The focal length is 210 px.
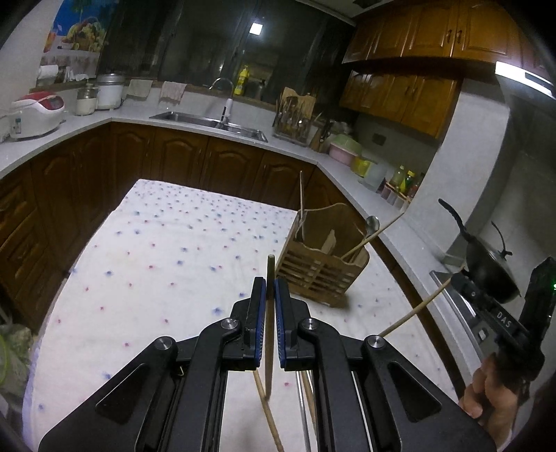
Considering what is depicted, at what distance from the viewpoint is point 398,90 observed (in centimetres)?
94.8

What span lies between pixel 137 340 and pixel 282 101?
5.452 ft

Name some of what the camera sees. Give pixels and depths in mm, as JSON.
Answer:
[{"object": "tabletop", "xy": [166, 264], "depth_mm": 360}]

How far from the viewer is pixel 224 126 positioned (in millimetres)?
1431

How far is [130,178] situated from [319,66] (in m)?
1.860

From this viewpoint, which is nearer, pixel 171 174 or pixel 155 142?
pixel 155 142

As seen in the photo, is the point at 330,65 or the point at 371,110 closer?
the point at 371,110

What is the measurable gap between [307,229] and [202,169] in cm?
108.1

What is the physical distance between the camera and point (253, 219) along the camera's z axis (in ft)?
1.914

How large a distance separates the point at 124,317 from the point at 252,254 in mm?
294

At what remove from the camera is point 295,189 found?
144.7 centimetres

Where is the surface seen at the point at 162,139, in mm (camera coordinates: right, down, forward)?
(-645, -547, 1123)

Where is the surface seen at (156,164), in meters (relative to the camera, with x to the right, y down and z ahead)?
(-0.715, -0.413, 1.208)

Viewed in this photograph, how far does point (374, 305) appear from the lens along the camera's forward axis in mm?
439

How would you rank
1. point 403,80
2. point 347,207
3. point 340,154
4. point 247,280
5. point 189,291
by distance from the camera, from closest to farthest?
point 189,291 → point 347,207 → point 247,280 → point 403,80 → point 340,154

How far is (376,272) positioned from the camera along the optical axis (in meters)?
0.552

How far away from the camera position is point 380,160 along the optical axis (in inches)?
57.98

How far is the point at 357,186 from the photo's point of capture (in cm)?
113.9
